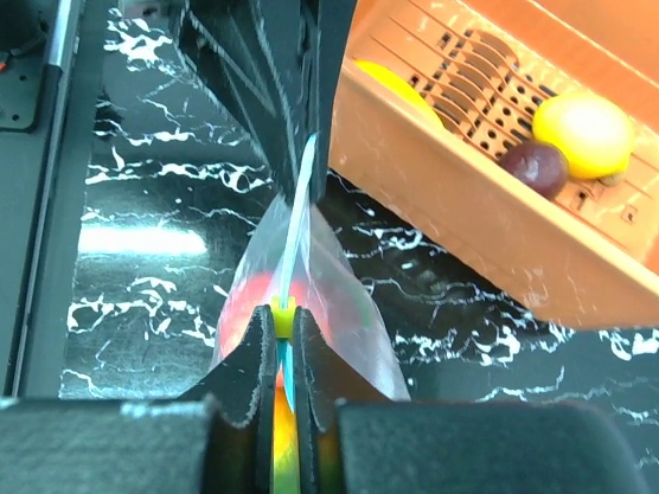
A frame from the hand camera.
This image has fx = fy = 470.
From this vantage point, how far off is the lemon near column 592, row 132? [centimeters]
about 38.9 centimeters

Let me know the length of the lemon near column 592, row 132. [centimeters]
about 8.8 centimeters

